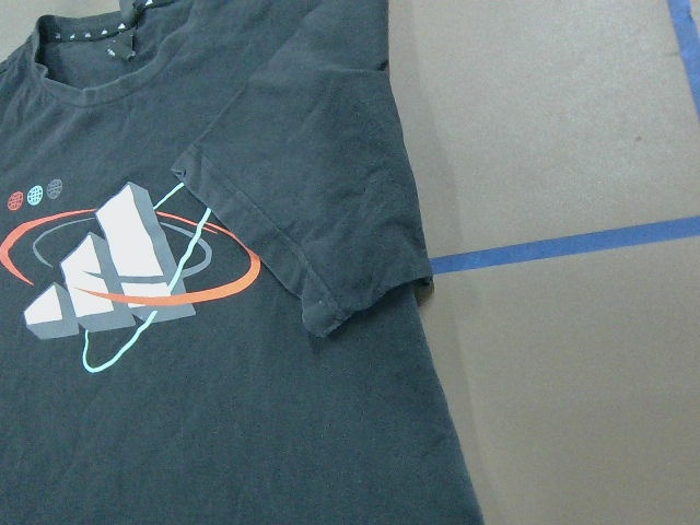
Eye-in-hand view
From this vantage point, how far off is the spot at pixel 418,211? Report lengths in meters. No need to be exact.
0.29 meters
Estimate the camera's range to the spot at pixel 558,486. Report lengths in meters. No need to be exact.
0.24 meters
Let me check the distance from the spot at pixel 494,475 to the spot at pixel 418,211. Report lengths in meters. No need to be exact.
0.15 meters
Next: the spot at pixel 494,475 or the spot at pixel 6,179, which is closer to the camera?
the spot at pixel 494,475
